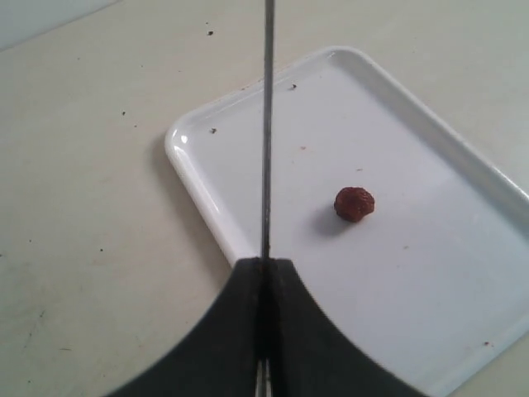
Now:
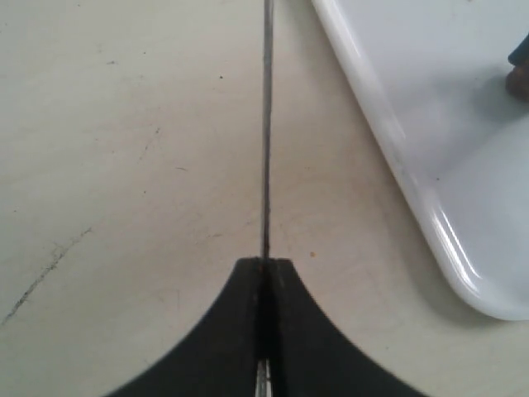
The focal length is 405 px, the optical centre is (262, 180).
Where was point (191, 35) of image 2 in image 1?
[73, 216]
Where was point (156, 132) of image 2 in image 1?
[40, 316]
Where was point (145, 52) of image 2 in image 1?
[30, 240]
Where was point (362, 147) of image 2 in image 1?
hidden
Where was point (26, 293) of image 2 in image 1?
out of view
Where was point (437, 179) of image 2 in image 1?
hidden
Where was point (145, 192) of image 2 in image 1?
[29, 381]
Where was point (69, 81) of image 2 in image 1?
out of view
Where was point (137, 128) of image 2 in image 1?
[22, 316]
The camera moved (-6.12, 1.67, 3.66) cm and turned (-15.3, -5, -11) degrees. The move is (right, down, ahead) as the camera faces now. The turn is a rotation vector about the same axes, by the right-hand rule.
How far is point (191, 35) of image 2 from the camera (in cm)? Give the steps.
Same point in image 1: (73, 216)
Lens distortion: small
Without the rotation = (73, 216) rotated by (15.3, 5, 11) degrees = (118, 75)
Parallax in x = 118 - 191 = -73 px
Pixels from centre = 118 - 262 = -144 px
Depth = (focal length * move right - pixels from centre * move ahead) / parallax = (405 * (-6.12) - (-144) * 3.66) / (-73) = (-2478.6 - (-527.04)) / (-73) = -1951.56 / (-73) = 26.7 cm
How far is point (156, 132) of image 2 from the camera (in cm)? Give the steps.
Same point in image 1: (40, 316)
Lens distortion: small
Without the rotation = (40, 316) rotated by (15.3, 5, 11) degrees = (81, 163)
Parallax in x = 81 - 156 = -75 px
Pixels from centre = 81 - 262 = -181 px
Depth = (focal length * move right - pixels from centre * move ahead) / parallax = (405 * (-6.12) - (-181) * 3.66) / (-75) = (-2478.6 - (-662.46)) / (-75) = -1816.14 / (-75) = 24.2 cm
